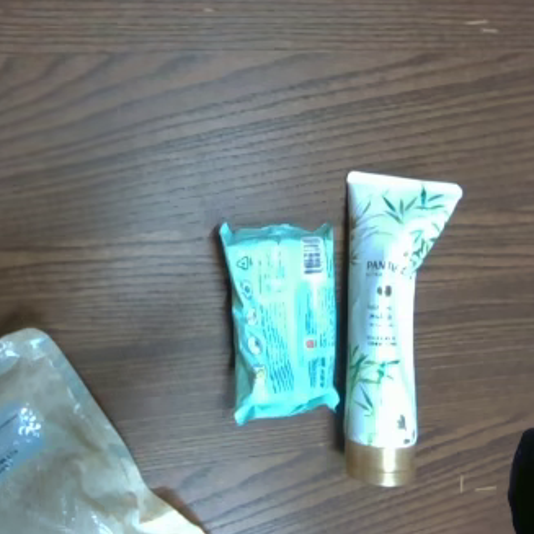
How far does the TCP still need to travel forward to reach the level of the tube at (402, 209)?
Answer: ~26.9 centimeters
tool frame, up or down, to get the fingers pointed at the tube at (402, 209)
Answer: Down
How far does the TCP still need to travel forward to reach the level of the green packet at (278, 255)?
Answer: ~24.5 centimeters
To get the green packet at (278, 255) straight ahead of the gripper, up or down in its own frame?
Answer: Down
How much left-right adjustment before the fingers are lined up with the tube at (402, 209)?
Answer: Right by 12.0 centimeters
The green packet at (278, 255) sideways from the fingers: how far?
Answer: Right by 3.5 centimeters
